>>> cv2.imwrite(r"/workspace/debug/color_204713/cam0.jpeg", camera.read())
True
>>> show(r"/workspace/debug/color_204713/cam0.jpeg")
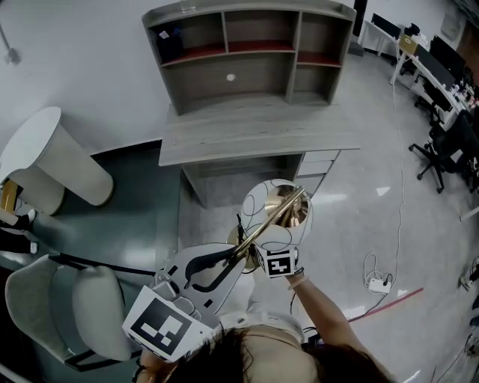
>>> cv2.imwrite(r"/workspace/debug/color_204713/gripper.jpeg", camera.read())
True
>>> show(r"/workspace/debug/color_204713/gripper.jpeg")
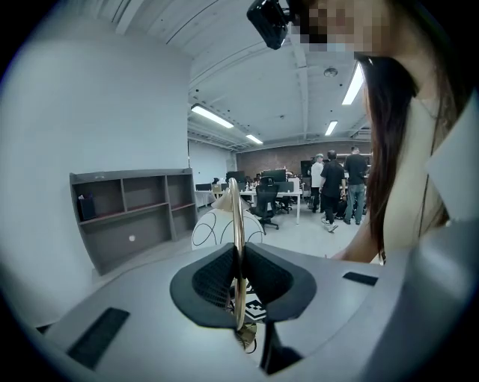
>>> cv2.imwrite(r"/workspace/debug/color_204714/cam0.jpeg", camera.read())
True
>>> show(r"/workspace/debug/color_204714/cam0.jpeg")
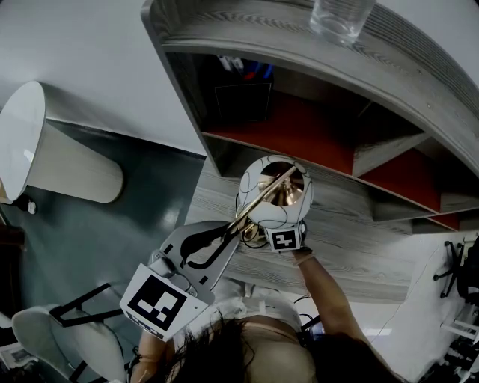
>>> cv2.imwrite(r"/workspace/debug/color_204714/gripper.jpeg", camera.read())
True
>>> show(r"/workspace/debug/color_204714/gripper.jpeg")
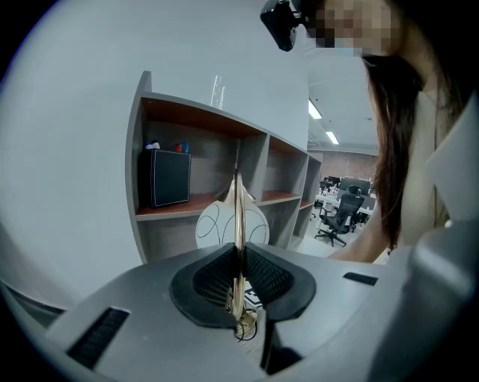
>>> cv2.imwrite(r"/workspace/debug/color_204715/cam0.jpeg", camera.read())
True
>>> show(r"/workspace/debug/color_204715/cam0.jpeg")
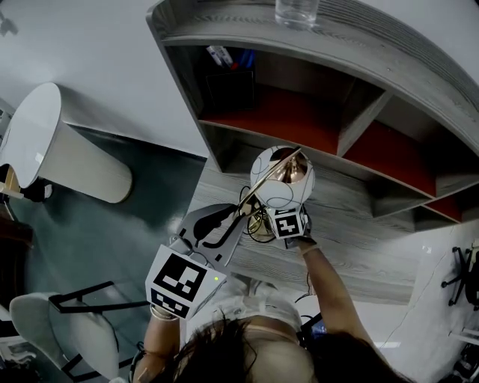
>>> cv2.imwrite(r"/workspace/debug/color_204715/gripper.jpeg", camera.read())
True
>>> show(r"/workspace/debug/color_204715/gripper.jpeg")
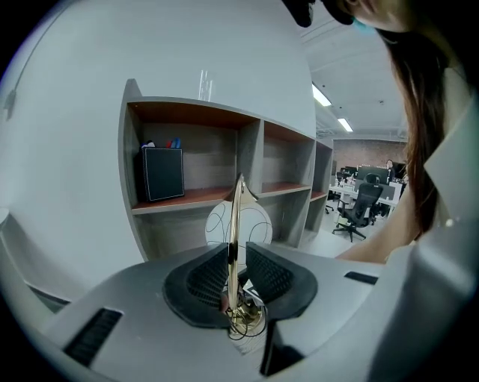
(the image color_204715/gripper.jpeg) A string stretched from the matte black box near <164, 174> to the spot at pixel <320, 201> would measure 2.5 feet.
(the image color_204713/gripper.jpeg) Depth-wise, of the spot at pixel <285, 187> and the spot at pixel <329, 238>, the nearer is the spot at pixel <329, 238>.
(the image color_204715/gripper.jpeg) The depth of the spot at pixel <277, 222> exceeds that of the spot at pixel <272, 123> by 1.0 feet.
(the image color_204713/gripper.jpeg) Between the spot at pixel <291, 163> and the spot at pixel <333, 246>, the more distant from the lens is the spot at pixel <291, 163>.
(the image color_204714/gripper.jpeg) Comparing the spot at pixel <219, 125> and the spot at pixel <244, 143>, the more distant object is the spot at pixel <244, 143>.
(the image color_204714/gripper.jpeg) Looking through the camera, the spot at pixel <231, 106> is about 1.1 feet away.
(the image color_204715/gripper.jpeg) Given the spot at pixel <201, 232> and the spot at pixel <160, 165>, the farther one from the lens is the spot at pixel <201, 232>.
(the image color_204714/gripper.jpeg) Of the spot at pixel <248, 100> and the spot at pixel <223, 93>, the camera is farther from the spot at pixel <248, 100>.
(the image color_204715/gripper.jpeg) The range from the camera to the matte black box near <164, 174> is 0.7 feet.
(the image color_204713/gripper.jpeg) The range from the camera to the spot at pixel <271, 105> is 7.3 feet.
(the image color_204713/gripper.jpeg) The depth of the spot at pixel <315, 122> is 9.3 feet.
